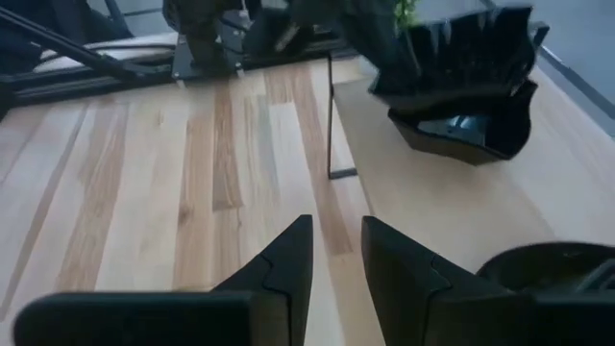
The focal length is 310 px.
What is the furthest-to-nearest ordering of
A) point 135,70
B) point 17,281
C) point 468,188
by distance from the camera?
point 135,70
point 17,281
point 468,188

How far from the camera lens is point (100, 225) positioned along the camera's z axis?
0.396 metres

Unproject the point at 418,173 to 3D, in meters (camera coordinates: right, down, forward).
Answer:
(0.082, 0.000, 0.227)

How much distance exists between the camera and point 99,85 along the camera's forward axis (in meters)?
0.557

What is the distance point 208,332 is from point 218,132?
0.467 m

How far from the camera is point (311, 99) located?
0.508 metres

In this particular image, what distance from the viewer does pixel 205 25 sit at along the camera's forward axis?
0.516 metres

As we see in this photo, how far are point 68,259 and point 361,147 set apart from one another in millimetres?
373

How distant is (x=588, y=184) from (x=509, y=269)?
0.380ft

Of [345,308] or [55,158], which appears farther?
[55,158]

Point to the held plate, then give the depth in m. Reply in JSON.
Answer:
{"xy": [471, 82], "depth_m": 0.202}

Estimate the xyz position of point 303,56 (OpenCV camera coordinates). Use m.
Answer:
(-0.004, -0.212, 0.566)

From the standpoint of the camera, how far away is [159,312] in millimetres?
35

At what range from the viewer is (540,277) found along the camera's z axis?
0.507 ft

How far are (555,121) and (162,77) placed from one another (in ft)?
1.859

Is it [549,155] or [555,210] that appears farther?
[549,155]

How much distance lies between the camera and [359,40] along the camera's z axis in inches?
8.49

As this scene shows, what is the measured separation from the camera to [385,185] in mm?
224
